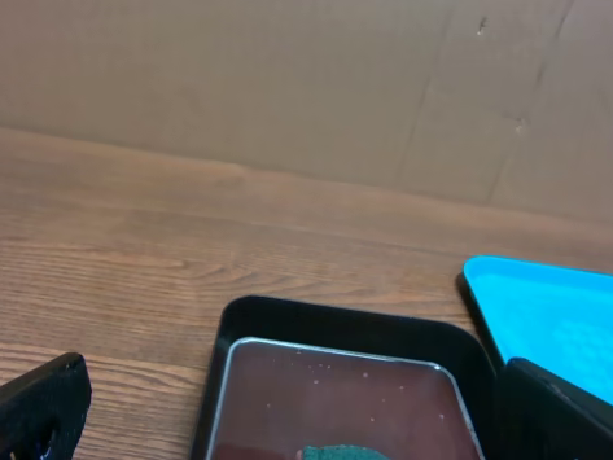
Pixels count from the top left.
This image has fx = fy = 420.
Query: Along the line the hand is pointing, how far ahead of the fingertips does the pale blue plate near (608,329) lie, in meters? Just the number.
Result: 0.252
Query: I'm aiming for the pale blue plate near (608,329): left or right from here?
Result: right
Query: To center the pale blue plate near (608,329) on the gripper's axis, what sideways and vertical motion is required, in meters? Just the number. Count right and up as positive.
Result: (0.306, -0.196)
